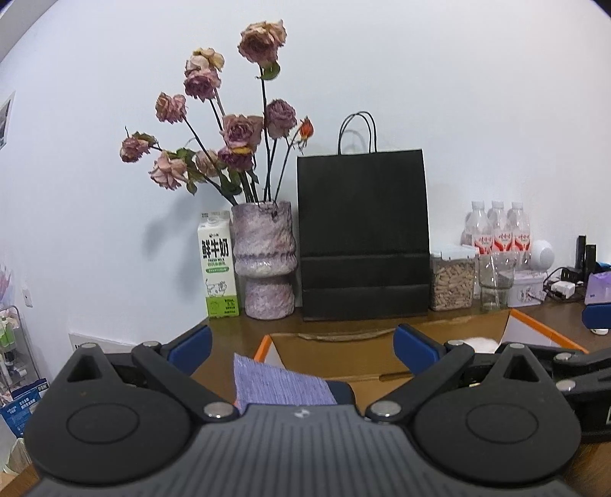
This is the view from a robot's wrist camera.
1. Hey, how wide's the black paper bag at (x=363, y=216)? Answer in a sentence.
The black paper bag at (x=363, y=216) measures 25.5 centimeters across.
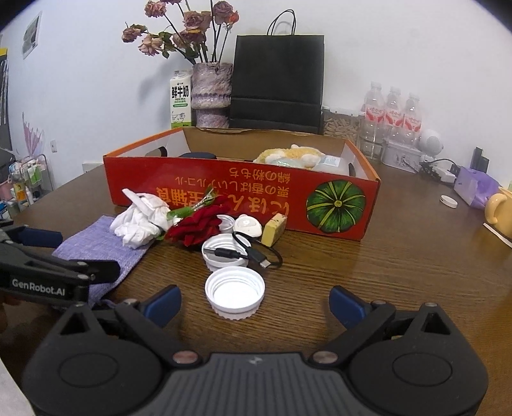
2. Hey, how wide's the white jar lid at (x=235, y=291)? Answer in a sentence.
The white jar lid at (x=235, y=291) measures 4.0 centimeters across.
